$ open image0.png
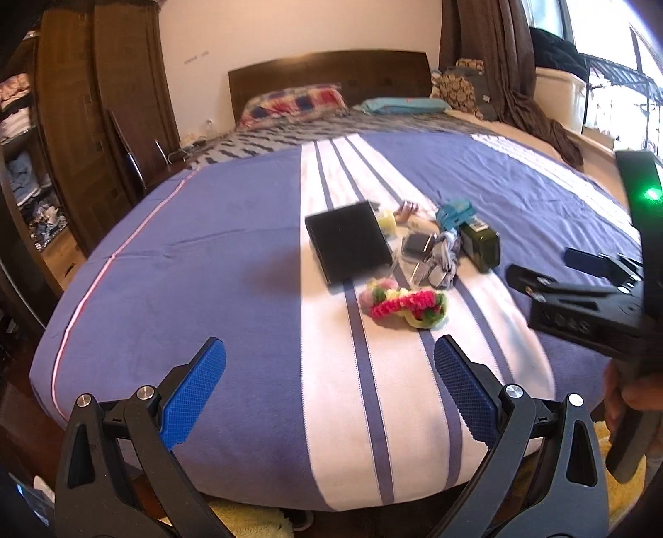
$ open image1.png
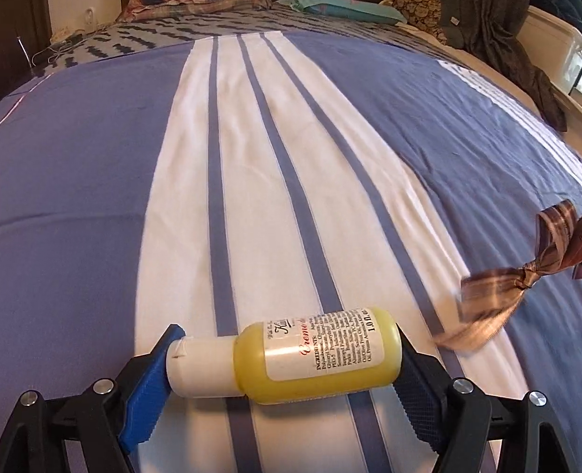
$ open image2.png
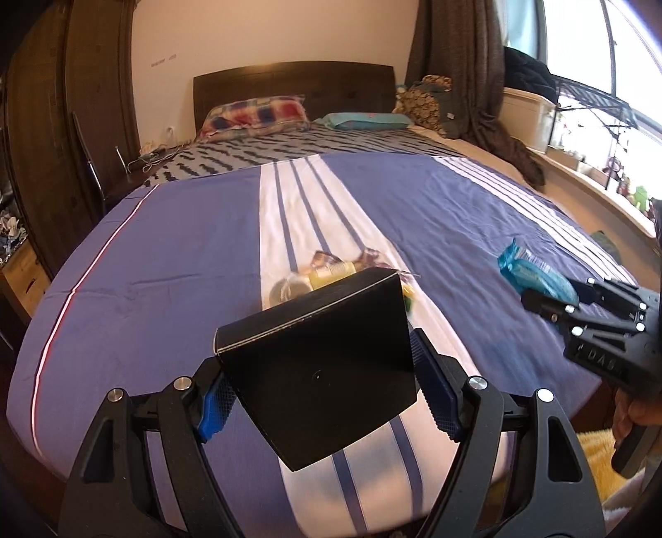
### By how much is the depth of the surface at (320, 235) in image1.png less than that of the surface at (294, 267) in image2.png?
18.3 cm

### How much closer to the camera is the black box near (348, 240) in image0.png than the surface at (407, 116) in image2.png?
117.5 cm

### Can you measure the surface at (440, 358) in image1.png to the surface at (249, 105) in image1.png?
27.8 cm

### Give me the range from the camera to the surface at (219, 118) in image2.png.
118.9 cm

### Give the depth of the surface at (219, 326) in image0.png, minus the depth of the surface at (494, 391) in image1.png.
12.2 cm

